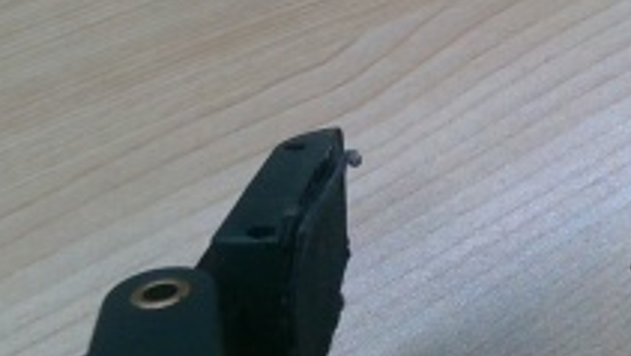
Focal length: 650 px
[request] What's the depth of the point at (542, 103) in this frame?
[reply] Roughly 151 mm
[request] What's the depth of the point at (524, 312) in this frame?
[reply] Roughly 125 mm
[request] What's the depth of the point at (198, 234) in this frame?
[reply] Roughly 152 mm
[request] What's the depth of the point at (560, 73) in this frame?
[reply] Roughly 155 mm
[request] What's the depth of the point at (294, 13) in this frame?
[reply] Roughly 186 mm
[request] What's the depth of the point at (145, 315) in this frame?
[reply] Roughly 69 mm
